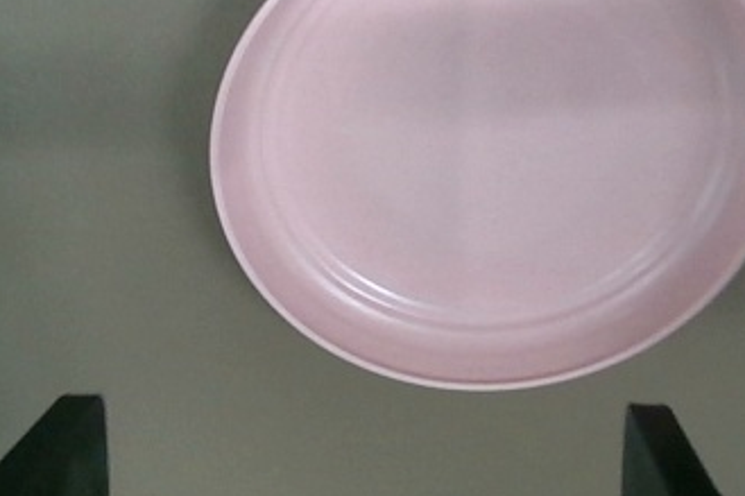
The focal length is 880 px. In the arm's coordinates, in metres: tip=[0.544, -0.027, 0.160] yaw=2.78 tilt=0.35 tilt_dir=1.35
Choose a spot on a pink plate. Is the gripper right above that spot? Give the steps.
Pink plate: pixel (501, 121)
Where the gripper would land: (367, 103)
Offset right in the picture ~ 0.047 m
Offset up in the picture ~ -0.009 m
Picture right, in the arm's axes = (cos(yaw), sin(yaw)) = (cos(2.78), sin(2.78)) = (-0.935, 0.354)
Picture up, in the arm's axes = (-sin(yaw), cos(yaw)) = (-0.354, -0.935)
Move = offset right * picture right + offset up * picture up = 0.047 * (-0.935, 0.354) + (-0.009) * (-0.354, -0.935) = (-0.041, 0.025) m
Goal = tip + move = (0.544, -0.027) + (-0.041, 0.025) = (0.503, -0.002) m
Distance to move = sqrt((-0.041)**2 + 0.025**2) = 0.048 m
Lined up (within 0.02 m)? 0.048 >= 0.02, so no
